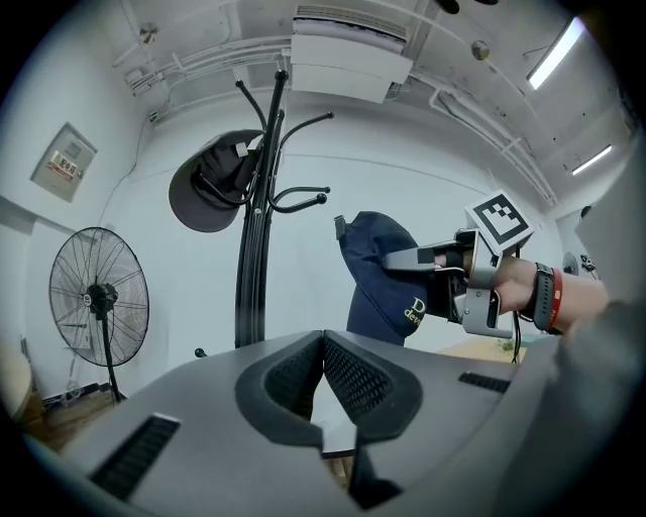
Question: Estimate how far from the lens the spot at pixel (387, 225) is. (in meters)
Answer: around 0.232 m

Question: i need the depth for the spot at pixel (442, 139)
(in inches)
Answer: around 56.8 in

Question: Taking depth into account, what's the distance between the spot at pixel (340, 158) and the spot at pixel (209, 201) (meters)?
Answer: around 1.203 m

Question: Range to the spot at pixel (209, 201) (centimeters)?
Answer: around 22.8 cm

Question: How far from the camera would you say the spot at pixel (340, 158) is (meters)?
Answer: around 1.128 m

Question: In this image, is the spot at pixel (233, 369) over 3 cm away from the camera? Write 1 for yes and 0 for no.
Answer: 1

